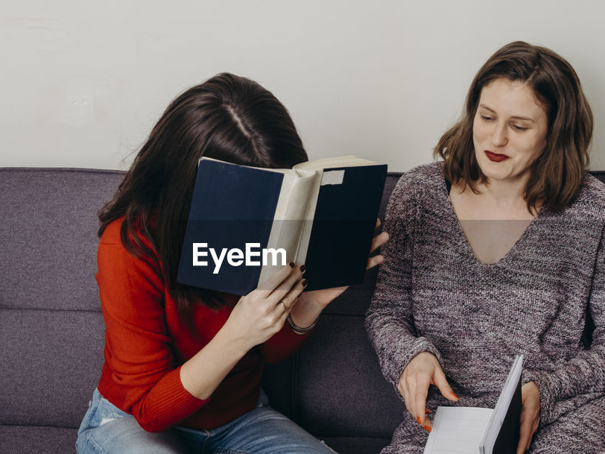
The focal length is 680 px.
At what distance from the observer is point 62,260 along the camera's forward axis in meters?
1.40

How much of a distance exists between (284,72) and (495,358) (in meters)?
0.80

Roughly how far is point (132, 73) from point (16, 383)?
73 cm

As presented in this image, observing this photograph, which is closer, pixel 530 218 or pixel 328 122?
pixel 530 218

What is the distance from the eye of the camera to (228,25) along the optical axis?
1577 mm

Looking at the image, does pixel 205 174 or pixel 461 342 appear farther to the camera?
pixel 461 342

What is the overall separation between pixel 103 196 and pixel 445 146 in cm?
71

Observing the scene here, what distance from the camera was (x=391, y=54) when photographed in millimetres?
1580

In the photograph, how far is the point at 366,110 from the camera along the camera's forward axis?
1612mm

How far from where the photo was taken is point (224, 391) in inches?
48.4

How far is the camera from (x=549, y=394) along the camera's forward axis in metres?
1.16

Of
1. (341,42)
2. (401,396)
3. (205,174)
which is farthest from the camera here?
(341,42)

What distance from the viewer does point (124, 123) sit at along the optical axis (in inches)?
64.3

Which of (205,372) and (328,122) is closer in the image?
(205,372)

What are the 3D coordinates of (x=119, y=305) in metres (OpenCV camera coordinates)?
(-0.29, 0.12, 1.09)

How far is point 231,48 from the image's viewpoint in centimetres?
159

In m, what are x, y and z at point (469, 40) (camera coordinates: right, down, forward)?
(0.38, -0.42, 1.56)

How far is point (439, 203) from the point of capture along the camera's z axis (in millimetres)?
1319

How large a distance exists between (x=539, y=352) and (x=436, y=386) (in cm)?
20

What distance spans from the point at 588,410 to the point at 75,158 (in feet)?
4.12

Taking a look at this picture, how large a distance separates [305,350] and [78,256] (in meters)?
0.50

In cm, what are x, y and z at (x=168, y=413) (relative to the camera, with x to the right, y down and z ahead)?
(-21, 29, 106)

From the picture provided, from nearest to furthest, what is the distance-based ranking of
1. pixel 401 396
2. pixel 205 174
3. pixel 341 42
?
pixel 205 174 → pixel 401 396 → pixel 341 42
